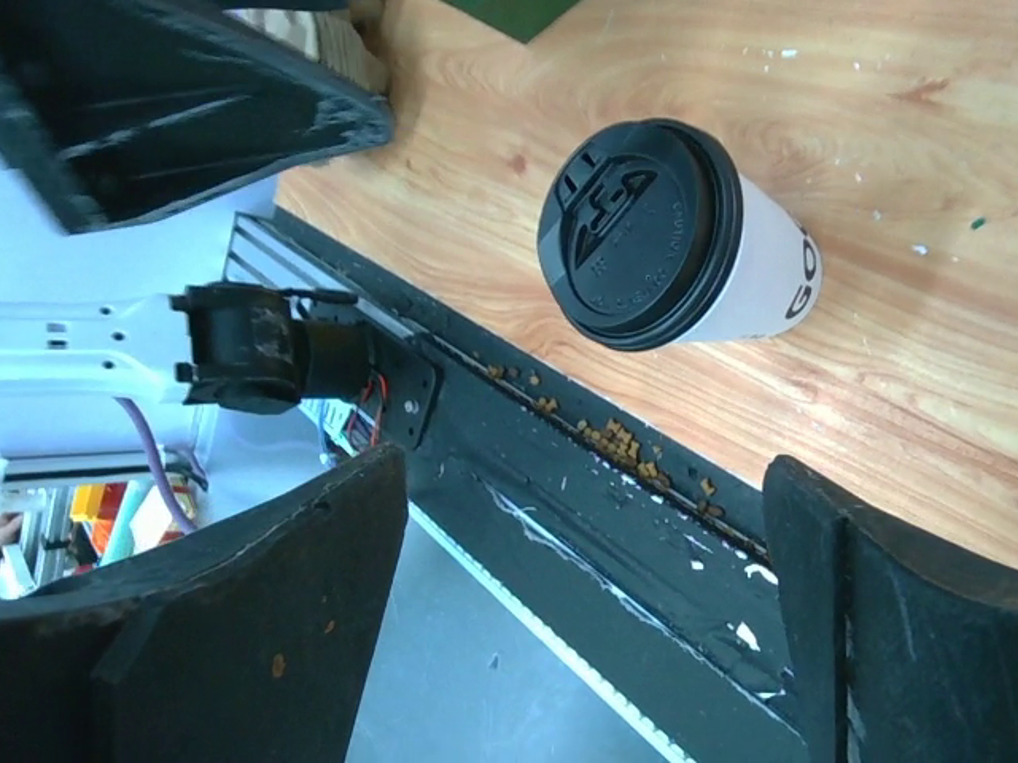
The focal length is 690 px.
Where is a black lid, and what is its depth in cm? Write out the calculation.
Location: (643, 210)
Endpoints: (588, 334), (692, 127)
Size in pixels = sqrt((692 - 588)^2 + (334 - 127)^2) = 232 px
Real size: about 8.6 cm
Depth = focal length * real size / size in pixels = 690 * 8.6 / 232 = 25.6 cm
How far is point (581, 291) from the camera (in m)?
0.268
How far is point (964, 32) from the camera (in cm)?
29.6
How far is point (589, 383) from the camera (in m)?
0.425
